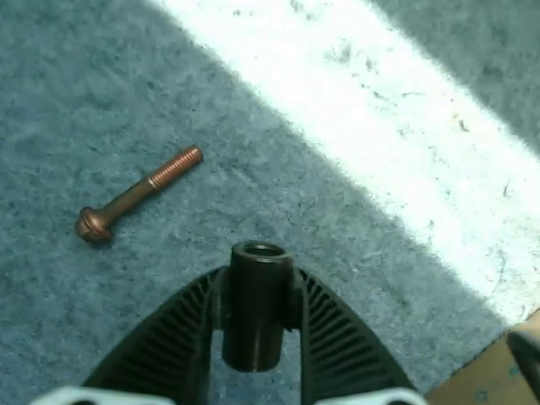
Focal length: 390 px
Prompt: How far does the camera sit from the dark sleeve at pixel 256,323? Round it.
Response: 12 cm.

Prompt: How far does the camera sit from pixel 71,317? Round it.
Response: 23 cm.

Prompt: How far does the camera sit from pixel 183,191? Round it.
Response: 21 cm.

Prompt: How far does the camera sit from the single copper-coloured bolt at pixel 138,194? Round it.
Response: 20 cm.

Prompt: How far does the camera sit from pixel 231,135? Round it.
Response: 21 cm.

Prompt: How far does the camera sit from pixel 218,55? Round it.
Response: 20 cm.

